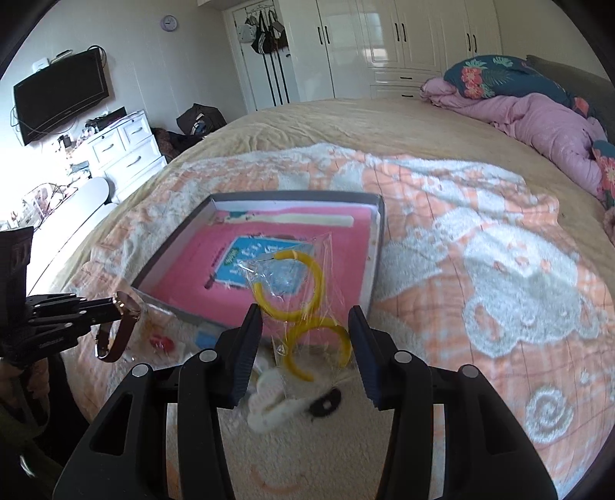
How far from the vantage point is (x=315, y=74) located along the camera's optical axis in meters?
1.987

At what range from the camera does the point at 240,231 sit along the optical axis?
35.6 cm

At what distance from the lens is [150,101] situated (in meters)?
1.422

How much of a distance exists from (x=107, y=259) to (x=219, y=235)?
29.8 centimetres

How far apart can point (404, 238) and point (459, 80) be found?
1.132 meters

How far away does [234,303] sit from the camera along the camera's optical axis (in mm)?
260

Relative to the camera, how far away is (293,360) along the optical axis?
0.388 feet

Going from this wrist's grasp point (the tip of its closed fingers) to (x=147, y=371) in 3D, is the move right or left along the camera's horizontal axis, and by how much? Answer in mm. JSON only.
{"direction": "left", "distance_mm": 55}

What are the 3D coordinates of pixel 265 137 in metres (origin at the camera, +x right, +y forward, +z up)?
(-0.149, 0.792, 0.430)

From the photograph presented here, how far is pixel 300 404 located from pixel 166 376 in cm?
13.0

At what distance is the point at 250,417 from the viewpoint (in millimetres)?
146

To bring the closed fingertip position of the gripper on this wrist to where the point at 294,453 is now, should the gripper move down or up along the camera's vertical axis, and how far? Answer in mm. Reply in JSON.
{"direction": "down", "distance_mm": 118}

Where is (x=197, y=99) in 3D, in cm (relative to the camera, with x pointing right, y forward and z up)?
(-118.4, 198.8, 169.3)

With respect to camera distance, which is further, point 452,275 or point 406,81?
point 406,81

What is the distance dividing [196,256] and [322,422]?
286mm

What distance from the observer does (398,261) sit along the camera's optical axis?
0.859ft

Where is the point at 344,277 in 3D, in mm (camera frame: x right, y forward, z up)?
(45, 264, -27)

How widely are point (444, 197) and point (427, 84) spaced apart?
46.56 inches

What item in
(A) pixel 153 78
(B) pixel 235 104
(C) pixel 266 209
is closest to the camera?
(C) pixel 266 209

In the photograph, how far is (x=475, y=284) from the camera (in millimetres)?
217

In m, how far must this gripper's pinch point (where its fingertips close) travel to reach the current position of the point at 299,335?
0.014

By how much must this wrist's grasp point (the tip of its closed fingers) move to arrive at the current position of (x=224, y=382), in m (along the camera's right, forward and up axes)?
(-0.027, -0.064, -0.005)

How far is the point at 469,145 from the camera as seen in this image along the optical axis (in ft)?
1.763

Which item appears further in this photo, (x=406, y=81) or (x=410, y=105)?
(x=406, y=81)

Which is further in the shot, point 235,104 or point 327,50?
point 235,104

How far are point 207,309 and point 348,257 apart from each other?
18.2 cm

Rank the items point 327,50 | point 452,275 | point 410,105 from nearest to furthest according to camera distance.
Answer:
point 452,275 → point 410,105 → point 327,50
